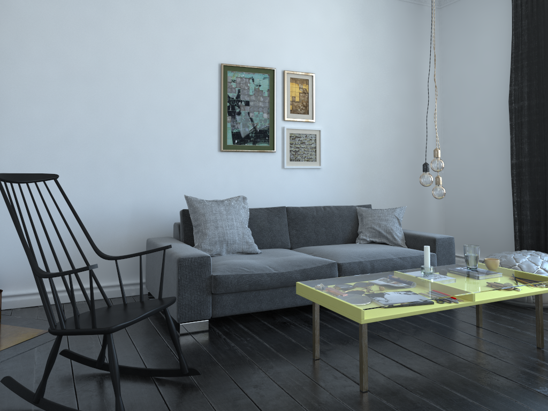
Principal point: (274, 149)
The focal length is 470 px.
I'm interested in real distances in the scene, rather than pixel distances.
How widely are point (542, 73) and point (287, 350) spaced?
3397 millimetres

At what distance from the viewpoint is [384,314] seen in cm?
217

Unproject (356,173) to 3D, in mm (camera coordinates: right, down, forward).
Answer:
(872, 257, 4969)

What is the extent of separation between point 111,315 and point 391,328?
1.82 m

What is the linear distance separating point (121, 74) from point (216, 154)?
1069 mm

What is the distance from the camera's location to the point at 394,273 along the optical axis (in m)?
9.88

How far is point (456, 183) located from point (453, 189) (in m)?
0.08

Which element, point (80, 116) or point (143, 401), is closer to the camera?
point (143, 401)

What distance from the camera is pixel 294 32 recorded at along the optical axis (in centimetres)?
472

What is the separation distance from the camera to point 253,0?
179 inches

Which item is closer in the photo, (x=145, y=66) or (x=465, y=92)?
(x=145, y=66)

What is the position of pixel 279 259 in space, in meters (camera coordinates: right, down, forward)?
(0.04, 0.81, 3.44)

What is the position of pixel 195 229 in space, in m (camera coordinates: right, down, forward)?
(-0.60, 0.61, 3.59)

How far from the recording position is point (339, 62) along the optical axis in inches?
195

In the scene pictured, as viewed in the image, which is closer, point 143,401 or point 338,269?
point 143,401

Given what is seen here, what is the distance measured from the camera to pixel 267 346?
274cm

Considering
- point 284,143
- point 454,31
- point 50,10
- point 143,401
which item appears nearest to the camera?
point 143,401

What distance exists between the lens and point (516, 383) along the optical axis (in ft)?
7.38

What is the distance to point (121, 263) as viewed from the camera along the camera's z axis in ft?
12.8

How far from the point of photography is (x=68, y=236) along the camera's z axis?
372cm

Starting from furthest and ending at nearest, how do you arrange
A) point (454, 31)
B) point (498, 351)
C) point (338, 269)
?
point (454, 31) → point (338, 269) → point (498, 351)

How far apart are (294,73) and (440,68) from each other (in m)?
1.99

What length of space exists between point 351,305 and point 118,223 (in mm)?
2394
